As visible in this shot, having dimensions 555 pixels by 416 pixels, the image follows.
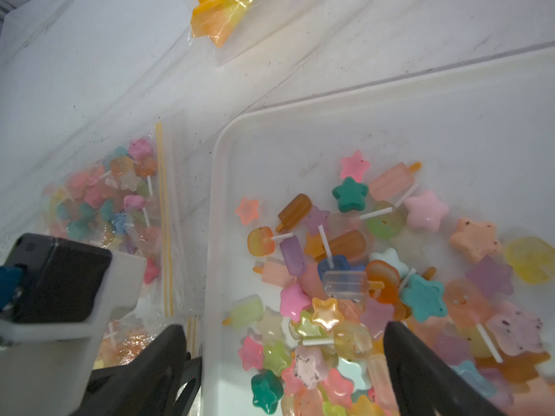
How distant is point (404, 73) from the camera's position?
167 millimetres

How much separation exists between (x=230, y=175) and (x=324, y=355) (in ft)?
0.489

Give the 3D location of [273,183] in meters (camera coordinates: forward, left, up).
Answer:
(0.194, 0.004, 0.020)

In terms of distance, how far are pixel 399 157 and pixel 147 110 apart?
26.6cm

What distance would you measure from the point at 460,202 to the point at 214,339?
0.670 ft

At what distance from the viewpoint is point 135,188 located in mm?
239

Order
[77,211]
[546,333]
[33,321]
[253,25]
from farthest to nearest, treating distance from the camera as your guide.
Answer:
[77,211] → [253,25] → [546,333] → [33,321]

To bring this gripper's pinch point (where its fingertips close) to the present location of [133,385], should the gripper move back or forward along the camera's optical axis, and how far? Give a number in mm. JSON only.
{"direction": "back", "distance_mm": 29}

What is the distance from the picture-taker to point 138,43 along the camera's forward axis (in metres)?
0.288

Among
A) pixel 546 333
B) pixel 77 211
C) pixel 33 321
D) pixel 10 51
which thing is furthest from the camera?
pixel 10 51

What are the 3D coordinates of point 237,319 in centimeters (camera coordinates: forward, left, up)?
(19.0, 3.2, -8.4)

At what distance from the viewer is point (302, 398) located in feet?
0.524

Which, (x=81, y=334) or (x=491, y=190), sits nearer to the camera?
(x=81, y=334)

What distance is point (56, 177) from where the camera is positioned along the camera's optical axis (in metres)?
0.322

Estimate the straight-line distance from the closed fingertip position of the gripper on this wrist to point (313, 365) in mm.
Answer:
74

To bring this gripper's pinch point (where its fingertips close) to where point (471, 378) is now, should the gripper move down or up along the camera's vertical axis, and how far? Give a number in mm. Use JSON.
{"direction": "down", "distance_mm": 35}

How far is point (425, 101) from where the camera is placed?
15.7cm

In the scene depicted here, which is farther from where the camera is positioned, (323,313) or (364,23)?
(364,23)

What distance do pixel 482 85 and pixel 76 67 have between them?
478 millimetres

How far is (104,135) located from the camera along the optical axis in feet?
0.958

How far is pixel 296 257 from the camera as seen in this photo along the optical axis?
0.175 meters

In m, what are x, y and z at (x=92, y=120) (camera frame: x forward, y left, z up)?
(0.305, 0.241, 0.106)

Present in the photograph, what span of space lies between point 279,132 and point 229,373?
188 mm

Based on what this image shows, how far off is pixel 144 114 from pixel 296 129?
0.622 feet

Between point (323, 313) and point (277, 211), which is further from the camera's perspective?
point (277, 211)

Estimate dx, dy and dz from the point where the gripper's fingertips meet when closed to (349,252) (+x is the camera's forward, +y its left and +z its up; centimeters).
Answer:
(5.6, -4.5, 2.2)

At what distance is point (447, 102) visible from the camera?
0.497 feet
